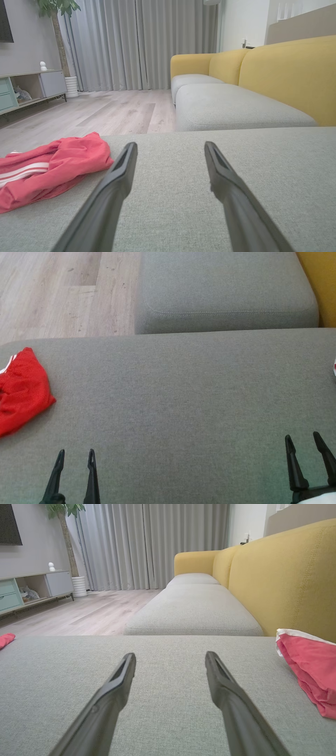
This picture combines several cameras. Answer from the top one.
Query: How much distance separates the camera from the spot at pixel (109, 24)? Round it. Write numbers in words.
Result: three hundred thirty-five centimetres
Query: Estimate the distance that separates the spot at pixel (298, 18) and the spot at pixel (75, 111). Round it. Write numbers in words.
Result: two hundred forty-three centimetres
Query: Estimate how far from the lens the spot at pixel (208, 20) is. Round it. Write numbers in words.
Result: three hundred thirty-six centimetres
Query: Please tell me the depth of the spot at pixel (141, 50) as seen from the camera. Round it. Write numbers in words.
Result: three hundred fifty centimetres
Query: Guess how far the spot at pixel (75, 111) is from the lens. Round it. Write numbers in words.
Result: two hundred seventeen centimetres
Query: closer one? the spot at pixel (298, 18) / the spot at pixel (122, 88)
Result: the spot at pixel (298, 18)
